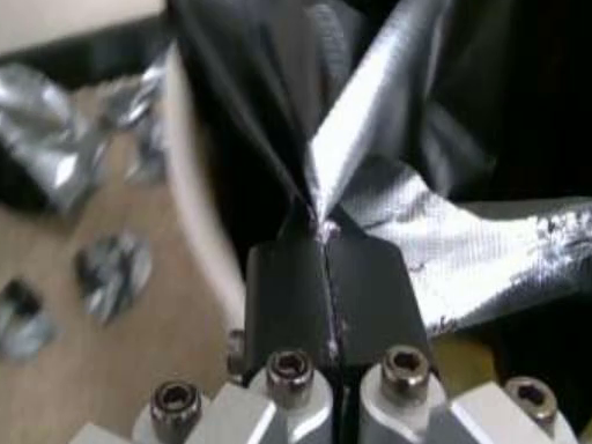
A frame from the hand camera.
Input: Is it the case that the spot at [141, 250] lies farther from the camera than the spot at [36, 414]?
1: Yes
2: No
Output: 1
Input: Guess how far the spot at [127, 172] is from the lens.
1: 537 mm
2: 301 mm
3: 955 mm
Output: 1
Input: How far does the spot at [113, 104] sit from the spot at [154, 375]?
1: 76 mm
2: 233 mm
3: 133 mm
Output: 2
Input: Of the spot at [113, 104] and the spot at [63, 108], which lies nearer to the camera?
1: the spot at [63, 108]
2: the spot at [113, 104]
Output: 1
